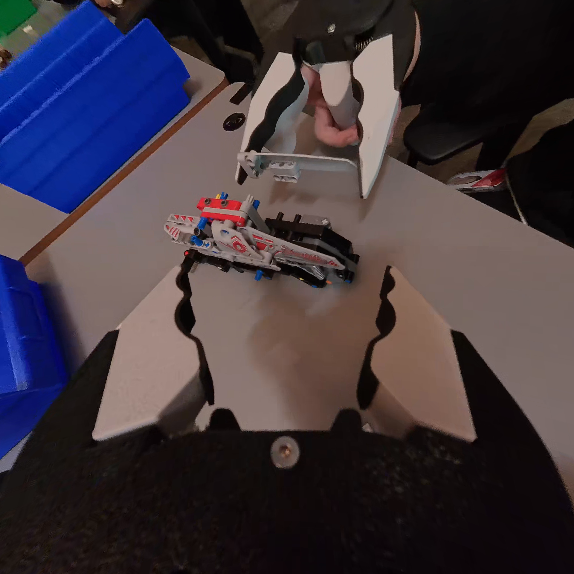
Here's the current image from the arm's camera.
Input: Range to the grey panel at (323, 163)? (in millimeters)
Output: Roughly 165 millimeters.
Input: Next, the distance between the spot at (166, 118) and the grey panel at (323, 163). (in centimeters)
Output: About 35.9 centimeters apart.
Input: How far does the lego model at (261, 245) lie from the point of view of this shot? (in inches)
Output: Approximately 6.9 inches.
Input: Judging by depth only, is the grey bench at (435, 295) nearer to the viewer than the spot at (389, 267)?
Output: Nope.
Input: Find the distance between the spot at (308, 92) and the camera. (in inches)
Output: It's roughly 8.9 inches from the lens.
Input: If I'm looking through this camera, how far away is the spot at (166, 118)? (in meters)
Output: 0.384 meters or so.
